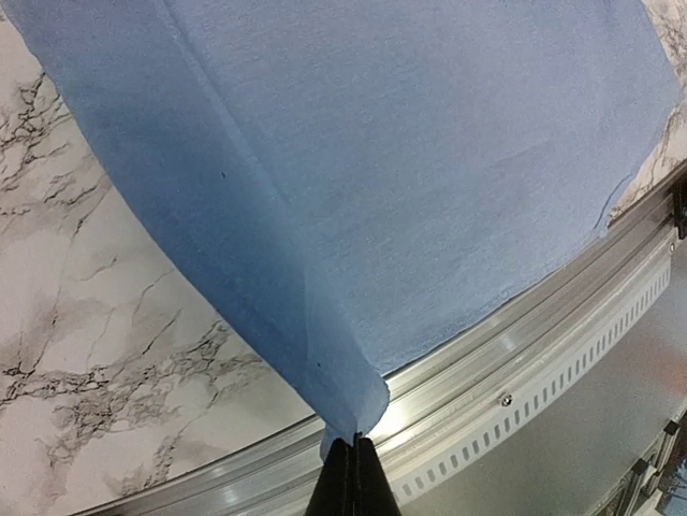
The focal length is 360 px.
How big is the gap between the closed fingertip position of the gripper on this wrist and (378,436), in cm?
13.5

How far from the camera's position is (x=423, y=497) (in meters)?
0.25

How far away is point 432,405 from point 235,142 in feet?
0.64

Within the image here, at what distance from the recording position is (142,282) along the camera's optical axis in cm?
15.1

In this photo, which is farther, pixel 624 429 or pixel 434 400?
pixel 624 429

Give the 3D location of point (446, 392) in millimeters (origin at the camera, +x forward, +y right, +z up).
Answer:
(223, 63, -84)

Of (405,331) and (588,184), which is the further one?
(588,184)

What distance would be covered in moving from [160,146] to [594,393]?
41.0cm

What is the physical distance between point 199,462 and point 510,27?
1.061 ft

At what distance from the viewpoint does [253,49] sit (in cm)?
14.1

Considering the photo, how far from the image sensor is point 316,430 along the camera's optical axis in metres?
0.20

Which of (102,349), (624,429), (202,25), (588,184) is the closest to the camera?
(202,25)

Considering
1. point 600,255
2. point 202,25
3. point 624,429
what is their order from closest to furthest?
point 202,25, point 600,255, point 624,429

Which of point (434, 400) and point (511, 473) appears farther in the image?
point (511, 473)

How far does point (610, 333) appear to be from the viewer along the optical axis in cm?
27.9

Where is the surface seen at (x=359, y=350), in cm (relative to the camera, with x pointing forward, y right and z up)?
(19.0, 0.5, -4.6)

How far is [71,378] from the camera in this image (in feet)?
0.48

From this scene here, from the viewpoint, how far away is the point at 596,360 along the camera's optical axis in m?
0.28

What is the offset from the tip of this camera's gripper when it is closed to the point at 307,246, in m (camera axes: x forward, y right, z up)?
(0.080, -0.021, 0.062)

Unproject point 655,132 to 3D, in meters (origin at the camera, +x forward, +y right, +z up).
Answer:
(0.235, 0.280, 0.122)

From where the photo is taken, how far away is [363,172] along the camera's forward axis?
0.17 meters

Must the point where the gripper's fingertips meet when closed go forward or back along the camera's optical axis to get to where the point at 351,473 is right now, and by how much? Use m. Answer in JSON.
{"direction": "back", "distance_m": 0.021}

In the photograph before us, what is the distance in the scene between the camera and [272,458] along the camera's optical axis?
19.5 cm

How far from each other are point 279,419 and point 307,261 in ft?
0.30

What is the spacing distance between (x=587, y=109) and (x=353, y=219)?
0.637 feet

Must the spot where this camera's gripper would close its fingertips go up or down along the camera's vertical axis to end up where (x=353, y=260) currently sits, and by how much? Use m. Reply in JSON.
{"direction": "up", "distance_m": 0.055}

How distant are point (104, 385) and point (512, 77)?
289 mm
